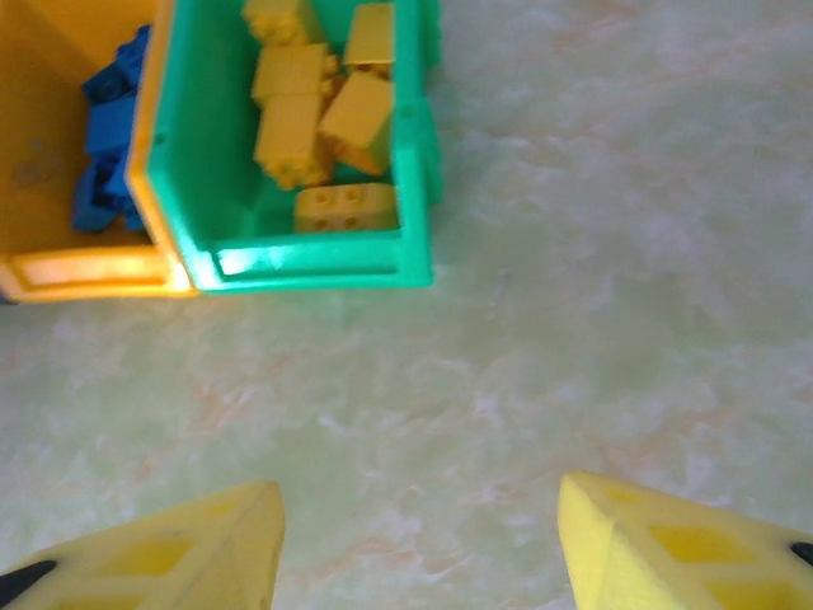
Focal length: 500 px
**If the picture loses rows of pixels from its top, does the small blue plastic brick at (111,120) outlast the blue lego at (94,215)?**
No.

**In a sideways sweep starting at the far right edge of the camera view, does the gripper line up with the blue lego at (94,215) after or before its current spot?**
After.

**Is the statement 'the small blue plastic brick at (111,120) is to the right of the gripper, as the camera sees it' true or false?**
False.

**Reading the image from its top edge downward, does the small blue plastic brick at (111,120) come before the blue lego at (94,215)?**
Yes.

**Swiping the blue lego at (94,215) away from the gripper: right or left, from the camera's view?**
Left.

